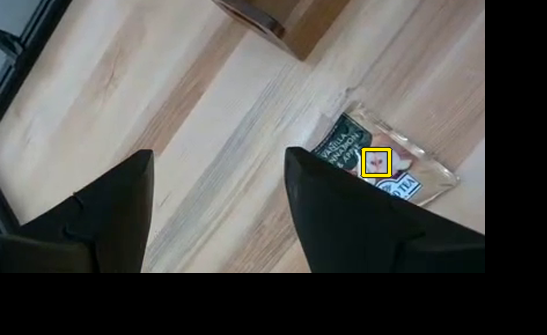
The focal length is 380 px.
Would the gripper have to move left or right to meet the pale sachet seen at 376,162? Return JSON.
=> {"result": "right"}
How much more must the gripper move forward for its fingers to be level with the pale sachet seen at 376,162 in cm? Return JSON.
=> {"result_cm": 11.6}
